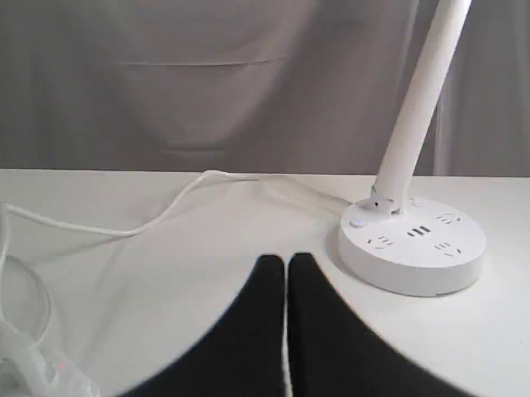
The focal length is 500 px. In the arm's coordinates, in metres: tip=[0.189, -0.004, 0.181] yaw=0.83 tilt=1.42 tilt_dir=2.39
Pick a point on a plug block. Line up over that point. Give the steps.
Plug block: at (28, 359)
Where the gripper would land: below the picture
Offset right in the picture ≈ -0.152 m
Offset up in the picture ≈ 0.124 m
Picture right, in the arm's axes = (cos(yaw), sin(yaw)) = (cos(0.83), sin(0.83)) = (0.675, 0.738)
Picture up, in the arm's axes = (-sin(yaw), cos(yaw)) = (-0.738, 0.675)
Move = offset right × picture right + offset up × picture up = -0.152 × (0.675, 0.738) + 0.124 × (-0.738, 0.675) = (-0.194, -0.028) m
New position = tip + move = (0.189, -0.004) + (-0.194, -0.028) = (-0.005, -0.032) m
Distance to move = √((-0.194)² + (-0.028)²) = 0.196 m
Lined up before moving (within 0.02 m)? 0.196 ≥ 0.02, so no
